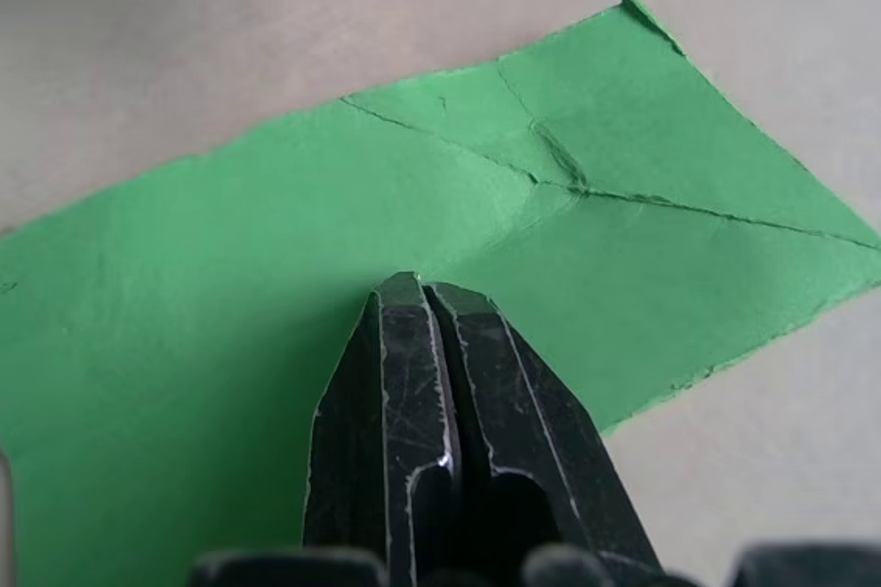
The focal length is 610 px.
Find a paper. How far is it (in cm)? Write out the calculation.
Location: (157, 329)
Edges: (4, 448), (771, 141)
Apparent span = sqrt((771 - 4)^2 + (448 - 141)^2) = 826 px
Physical span ≈ 14.8 cm
Depth = focal length * physical span / apparent span = 610 * 14.8 / 826 = 10.9 cm
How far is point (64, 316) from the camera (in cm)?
10.2
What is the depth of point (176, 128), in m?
0.138
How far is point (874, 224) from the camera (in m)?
0.109
